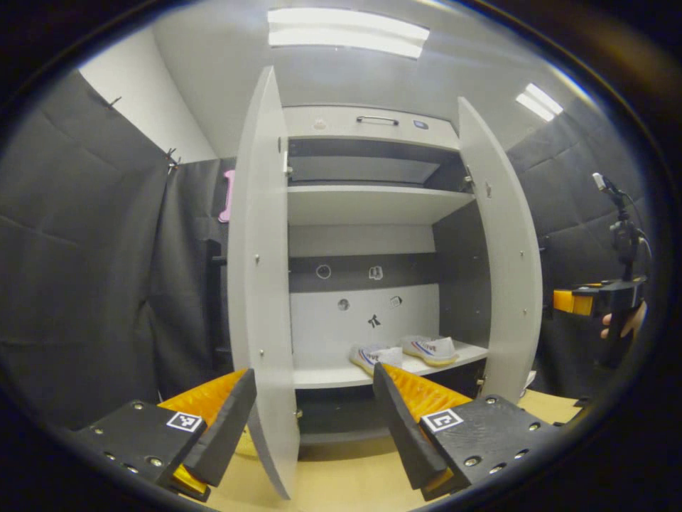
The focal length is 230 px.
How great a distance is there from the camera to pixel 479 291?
556 millimetres

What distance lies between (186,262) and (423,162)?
3.921ft

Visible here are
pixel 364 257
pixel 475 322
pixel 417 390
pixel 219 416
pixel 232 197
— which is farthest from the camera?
pixel 364 257

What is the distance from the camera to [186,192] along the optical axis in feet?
3.566

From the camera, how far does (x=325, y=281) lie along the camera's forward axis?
76.2 cm

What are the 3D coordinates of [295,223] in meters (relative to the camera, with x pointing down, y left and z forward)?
(-0.128, 0.157, 0.767)

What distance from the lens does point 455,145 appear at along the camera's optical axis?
0.583 meters

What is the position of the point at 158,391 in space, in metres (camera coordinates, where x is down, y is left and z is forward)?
(0.774, 0.873, 0.649)

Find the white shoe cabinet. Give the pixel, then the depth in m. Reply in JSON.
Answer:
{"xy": [368, 206], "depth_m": 0.647}

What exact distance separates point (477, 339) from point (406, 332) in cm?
28.7

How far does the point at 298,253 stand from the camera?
0.764 m

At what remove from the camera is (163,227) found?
92.1 cm

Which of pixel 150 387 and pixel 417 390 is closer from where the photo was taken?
pixel 417 390

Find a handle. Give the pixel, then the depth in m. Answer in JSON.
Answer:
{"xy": [376, 119], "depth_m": 0.572}

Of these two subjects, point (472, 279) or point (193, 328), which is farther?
point (193, 328)

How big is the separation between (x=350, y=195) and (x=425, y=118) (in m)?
0.444

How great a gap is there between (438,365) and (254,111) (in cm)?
62.9

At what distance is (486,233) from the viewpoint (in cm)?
52.2

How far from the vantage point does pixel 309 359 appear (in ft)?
2.010
